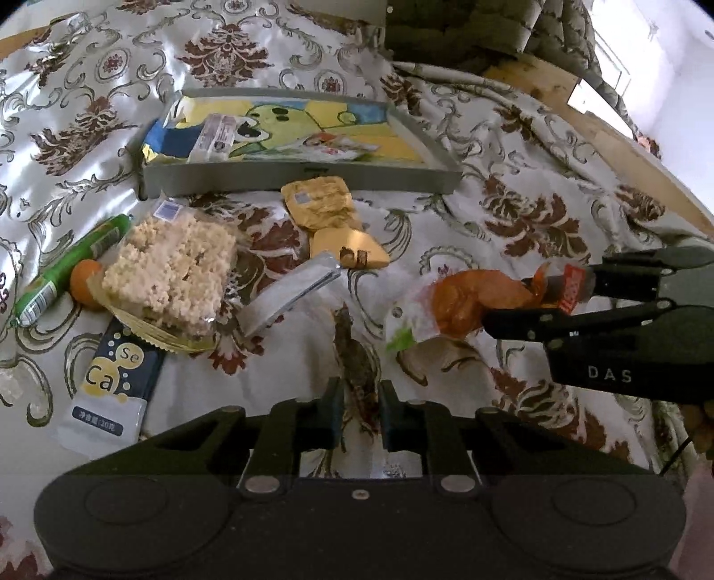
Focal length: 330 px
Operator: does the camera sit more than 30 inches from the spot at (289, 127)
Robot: no
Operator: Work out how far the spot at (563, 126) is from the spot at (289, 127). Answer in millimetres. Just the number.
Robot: 452
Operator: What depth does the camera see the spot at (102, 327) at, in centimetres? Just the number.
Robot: 14.8
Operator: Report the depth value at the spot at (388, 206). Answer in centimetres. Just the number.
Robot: 32.5
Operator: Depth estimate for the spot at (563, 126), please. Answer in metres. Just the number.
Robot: 0.433
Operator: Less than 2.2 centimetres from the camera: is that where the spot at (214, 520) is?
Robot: no
